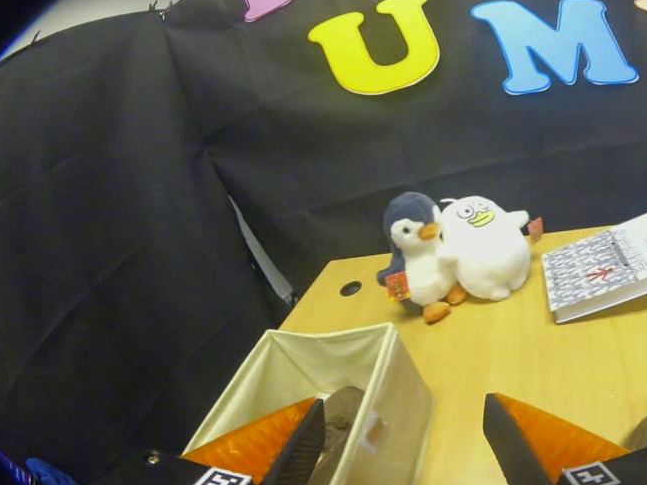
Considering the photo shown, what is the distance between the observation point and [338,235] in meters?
1.01

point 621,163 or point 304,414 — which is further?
point 621,163

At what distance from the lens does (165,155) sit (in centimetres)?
89.5

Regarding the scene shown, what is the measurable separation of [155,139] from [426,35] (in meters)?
0.80

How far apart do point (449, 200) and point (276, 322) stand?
2.817ft

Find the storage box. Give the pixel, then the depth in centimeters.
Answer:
[395,422], 26.7 centimeters

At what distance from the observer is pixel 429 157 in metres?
0.77

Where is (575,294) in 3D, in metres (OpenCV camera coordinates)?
(0.353, 0.079, 0.360)

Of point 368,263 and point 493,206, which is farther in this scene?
point 368,263

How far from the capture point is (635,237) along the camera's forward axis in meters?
0.35

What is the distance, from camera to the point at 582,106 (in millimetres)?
516

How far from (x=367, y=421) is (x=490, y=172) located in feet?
2.35

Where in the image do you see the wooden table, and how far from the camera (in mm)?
(614,371), 257 mm

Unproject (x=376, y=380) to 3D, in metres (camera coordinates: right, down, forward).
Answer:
(0.042, 0.137, 0.260)

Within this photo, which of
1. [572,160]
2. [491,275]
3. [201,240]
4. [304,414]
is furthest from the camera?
[201,240]

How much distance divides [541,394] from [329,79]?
2.940ft

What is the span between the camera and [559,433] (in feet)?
0.24

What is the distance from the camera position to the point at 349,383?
1.358 ft

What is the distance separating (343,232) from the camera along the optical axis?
3.271ft
